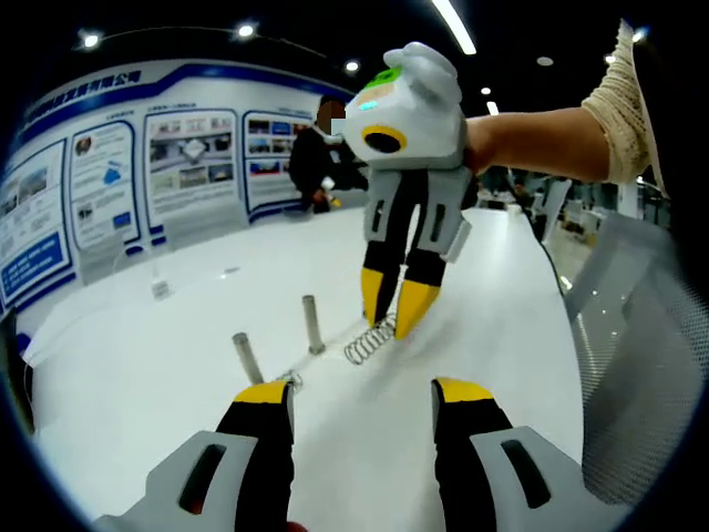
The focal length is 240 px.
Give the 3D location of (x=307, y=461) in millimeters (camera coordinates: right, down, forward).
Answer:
(-32, 119, 110)

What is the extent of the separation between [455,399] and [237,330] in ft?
0.83

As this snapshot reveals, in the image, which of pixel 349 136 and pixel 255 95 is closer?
pixel 349 136

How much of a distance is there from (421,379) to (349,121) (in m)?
0.20

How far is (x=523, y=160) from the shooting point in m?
0.16

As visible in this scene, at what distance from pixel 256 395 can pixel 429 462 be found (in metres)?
0.11

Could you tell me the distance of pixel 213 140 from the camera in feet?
5.27

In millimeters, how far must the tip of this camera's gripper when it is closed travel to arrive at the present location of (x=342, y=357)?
98

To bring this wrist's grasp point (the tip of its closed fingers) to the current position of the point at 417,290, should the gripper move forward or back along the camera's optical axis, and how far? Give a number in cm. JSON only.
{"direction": "forward", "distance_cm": 3.8}

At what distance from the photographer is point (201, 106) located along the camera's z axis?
1381 mm

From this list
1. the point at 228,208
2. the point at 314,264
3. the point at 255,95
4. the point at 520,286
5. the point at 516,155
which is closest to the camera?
the point at 516,155

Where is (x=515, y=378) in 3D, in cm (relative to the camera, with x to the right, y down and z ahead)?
(13.6, 9.2, 15.4)

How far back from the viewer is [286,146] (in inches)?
88.94

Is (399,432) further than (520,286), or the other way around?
(520,286)

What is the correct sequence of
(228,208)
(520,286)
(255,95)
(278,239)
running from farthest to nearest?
1. (255,95)
2. (228,208)
3. (278,239)
4. (520,286)

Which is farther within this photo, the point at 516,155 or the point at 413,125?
the point at 516,155

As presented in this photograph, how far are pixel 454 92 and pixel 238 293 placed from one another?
38.7 centimetres

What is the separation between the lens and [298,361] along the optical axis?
8.02 inches

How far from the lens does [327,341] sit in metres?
0.23

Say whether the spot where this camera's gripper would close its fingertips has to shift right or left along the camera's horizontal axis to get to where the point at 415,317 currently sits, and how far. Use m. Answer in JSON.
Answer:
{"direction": "right", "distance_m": 0.037}

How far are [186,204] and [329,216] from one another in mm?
1431

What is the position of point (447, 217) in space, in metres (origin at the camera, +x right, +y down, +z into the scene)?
(0.059, -0.036, 0.145)

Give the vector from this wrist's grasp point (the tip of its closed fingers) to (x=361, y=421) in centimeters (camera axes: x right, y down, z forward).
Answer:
(-0.1, 4.7, 2.5)

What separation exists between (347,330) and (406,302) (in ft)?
0.36

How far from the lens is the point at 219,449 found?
49mm

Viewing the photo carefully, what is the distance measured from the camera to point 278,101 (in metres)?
2.00

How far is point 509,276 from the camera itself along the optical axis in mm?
357
